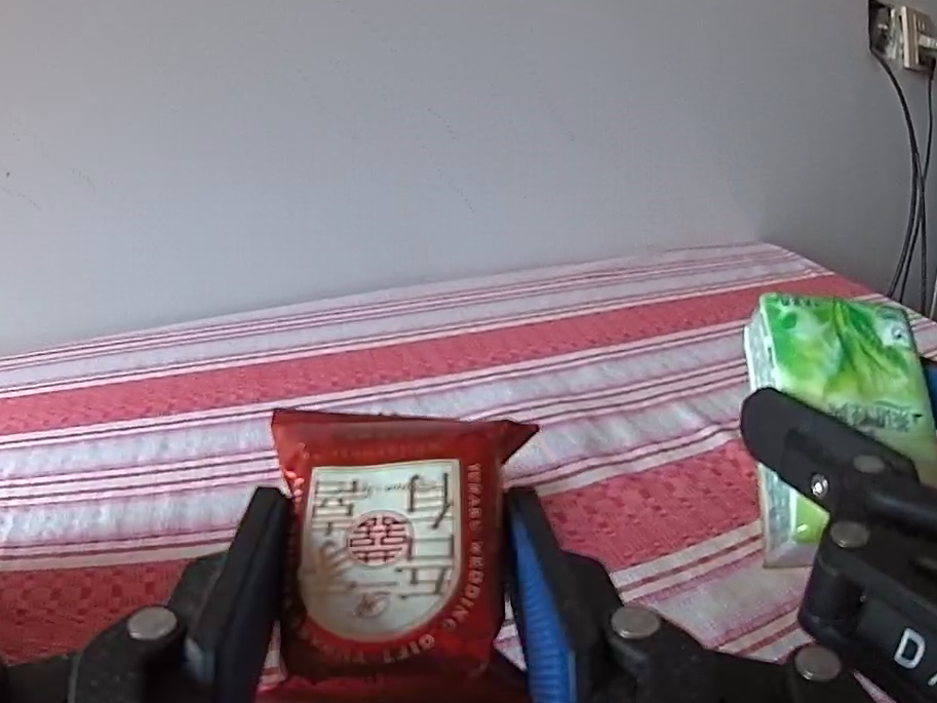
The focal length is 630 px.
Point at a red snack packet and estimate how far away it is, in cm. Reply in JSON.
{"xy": [396, 549], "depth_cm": 10.0}
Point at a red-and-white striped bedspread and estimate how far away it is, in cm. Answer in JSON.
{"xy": [65, 475], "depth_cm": 28.4}
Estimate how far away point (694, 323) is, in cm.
40.3
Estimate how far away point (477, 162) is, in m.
0.473
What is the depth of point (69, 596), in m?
0.210
